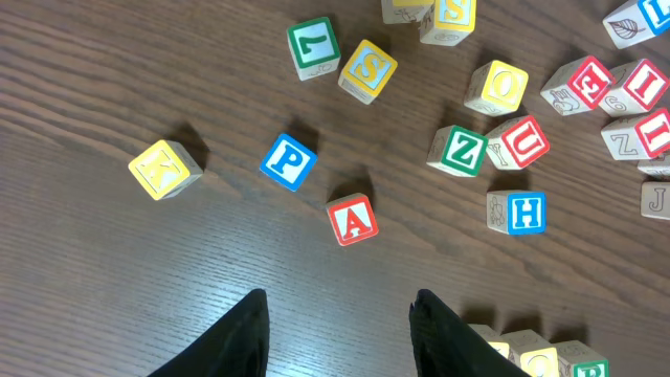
Quick one: lateral offset from the jaws to the yellow-topped block @ [163, 168]?
=> left by 11.5 cm
I want to know how far the yellow-topped block @ [163, 168] is from the camera.
=> 22.6 cm
